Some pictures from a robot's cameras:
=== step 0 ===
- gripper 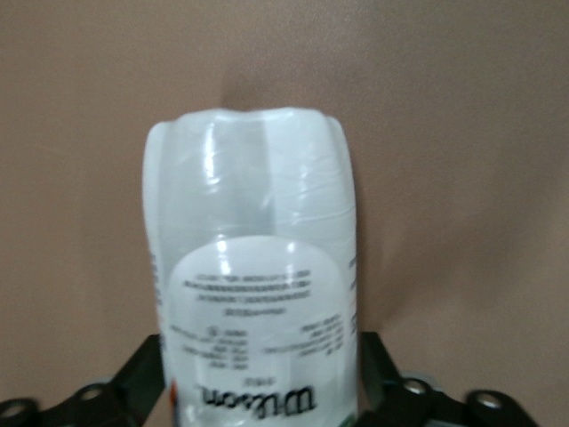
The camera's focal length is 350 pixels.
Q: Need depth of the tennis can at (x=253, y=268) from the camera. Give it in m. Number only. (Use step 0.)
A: 0.111
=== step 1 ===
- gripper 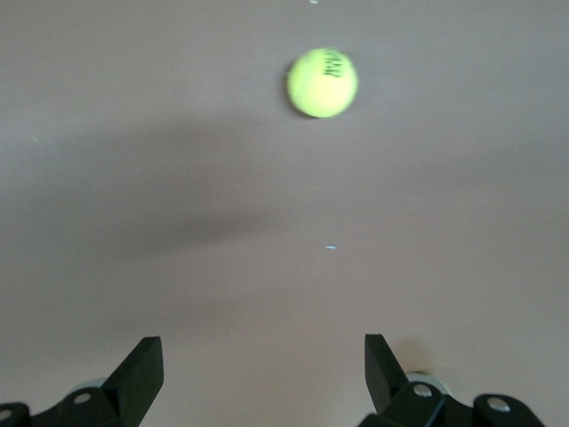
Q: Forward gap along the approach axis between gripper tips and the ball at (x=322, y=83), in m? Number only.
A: 0.187
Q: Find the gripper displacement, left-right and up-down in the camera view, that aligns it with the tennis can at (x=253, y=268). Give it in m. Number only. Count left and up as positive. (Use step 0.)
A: [0.000, 0.048]
